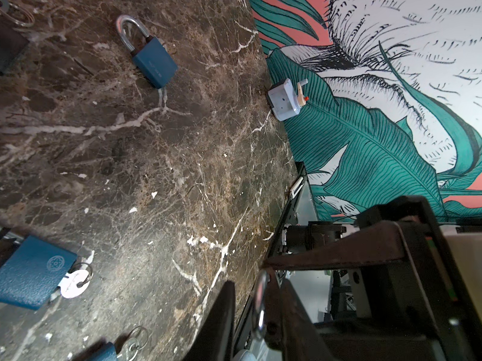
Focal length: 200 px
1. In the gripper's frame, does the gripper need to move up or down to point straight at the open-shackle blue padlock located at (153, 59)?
Move up.
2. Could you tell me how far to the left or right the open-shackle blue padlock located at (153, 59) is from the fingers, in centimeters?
Should be 11.4cm left.
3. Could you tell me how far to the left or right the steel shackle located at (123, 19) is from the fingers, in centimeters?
Should be 13.7cm left.
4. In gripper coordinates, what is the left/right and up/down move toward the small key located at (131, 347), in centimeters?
It's 11.6cm left and 13.8cm down in the gripper's frame.
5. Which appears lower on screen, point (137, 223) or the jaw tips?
In the frame, the jaw tips appear lower than point (137, 223).
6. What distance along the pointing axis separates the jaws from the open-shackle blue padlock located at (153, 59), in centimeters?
About 20.7cm, forward only.
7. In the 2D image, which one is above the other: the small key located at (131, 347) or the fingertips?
The fingertips appear above the small key located at (131, 347) in the 2D image.
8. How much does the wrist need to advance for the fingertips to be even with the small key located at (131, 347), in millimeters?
43mm along the approach axis.
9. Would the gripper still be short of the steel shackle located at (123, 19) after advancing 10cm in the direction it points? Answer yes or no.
Yes.
